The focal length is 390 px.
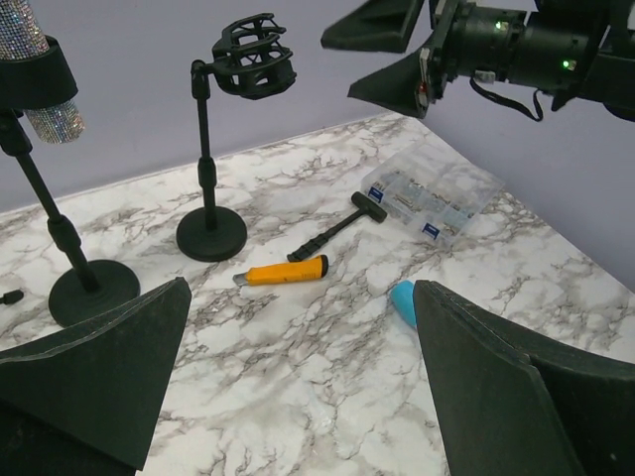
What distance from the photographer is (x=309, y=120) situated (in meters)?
0.839

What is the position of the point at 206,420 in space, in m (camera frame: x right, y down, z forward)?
(-0.131, 0.206, 0.447)

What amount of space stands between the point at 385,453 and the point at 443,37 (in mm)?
439

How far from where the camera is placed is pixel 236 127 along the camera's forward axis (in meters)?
0.744

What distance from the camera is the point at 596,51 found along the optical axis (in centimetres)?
28.8

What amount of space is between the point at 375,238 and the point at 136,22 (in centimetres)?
48.0

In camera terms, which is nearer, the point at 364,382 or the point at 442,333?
the point at 442,333

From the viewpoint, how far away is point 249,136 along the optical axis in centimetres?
77.5

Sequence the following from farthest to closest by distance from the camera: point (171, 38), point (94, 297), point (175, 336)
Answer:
point (171, 38)
point (94, 297)
point (175, 336)

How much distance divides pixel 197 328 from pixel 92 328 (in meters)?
0.448

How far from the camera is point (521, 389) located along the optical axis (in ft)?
0.240

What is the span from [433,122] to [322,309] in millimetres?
622

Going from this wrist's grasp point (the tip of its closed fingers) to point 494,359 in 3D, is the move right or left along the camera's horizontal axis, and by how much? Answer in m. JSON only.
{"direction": "right", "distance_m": 0.044}

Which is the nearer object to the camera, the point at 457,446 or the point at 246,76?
the point at 457,446

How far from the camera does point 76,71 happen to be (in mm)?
531

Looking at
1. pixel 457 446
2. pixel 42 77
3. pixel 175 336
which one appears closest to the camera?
pixel 457 446

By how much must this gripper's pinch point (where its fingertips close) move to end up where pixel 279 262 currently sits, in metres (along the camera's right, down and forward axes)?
(-0.058, 0.012, 0.462)

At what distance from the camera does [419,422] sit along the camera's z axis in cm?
48.1

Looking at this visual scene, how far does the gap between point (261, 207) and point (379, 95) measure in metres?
0.331

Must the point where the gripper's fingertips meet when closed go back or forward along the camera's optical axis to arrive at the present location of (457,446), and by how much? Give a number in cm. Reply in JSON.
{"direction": "back", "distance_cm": 4.4}

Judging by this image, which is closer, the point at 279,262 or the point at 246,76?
the point at 246,76

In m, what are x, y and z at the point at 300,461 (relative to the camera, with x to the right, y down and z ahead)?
(-0.023, 0.246, 0.434)

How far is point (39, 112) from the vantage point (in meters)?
0.320

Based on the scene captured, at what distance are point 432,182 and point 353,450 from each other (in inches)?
21.02

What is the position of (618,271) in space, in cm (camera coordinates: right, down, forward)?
(55.1, 5.3, 71.0)

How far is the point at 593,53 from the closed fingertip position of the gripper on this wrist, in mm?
303

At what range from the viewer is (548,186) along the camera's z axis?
2.551 feet
